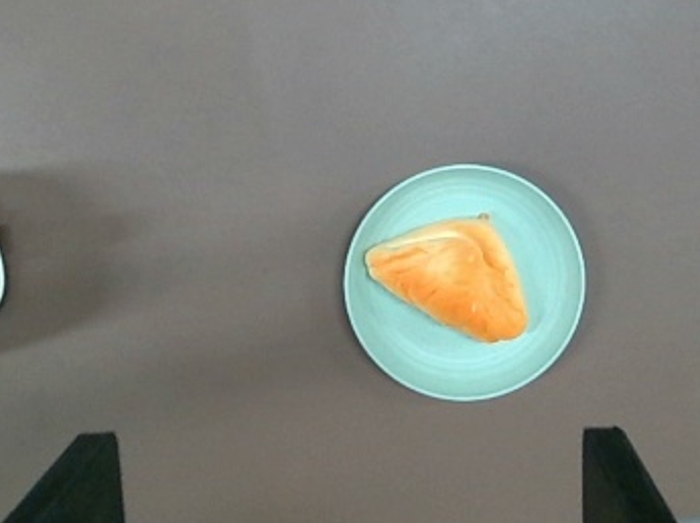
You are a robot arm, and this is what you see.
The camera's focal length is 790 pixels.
<question>need width of the plate
[m] No need to be exact.</question>
<answer>0.20</answer>
